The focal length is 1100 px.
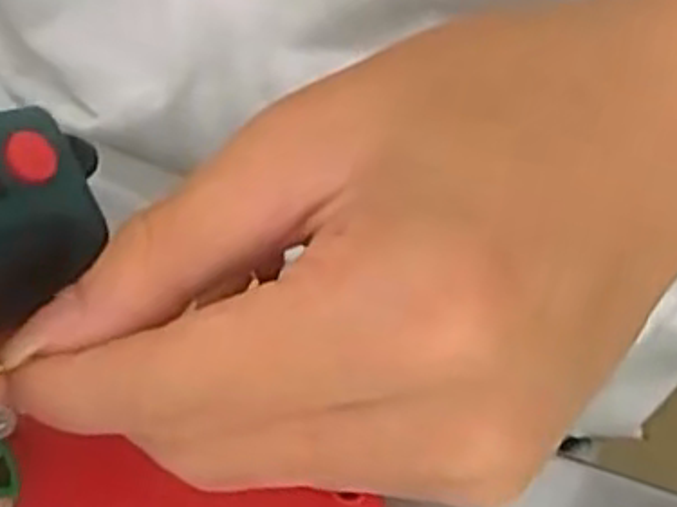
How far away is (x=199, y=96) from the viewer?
0.309 meters

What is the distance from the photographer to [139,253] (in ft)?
0.611

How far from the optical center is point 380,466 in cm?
17.7

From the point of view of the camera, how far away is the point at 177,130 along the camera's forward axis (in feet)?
1.015

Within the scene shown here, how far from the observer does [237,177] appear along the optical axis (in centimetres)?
19.0

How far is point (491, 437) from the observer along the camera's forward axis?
167 mm

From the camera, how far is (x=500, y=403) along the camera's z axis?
0.535 ft

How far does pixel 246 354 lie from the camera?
0.527 feet

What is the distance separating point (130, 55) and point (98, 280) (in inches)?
5.89

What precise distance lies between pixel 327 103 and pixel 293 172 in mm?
13

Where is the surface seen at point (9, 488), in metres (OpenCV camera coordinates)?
(-0.070, 0.050, 0.224)

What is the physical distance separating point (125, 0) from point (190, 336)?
17.5 centimetres

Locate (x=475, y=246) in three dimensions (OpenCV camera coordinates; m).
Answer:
(0.018, -0.001, 0.159)

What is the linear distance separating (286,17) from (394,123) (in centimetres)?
14.5

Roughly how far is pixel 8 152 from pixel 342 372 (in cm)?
11.0

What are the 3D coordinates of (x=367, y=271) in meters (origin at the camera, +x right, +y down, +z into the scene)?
(0.004, 0.003, 0.157)

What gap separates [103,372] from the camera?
0.175 meters
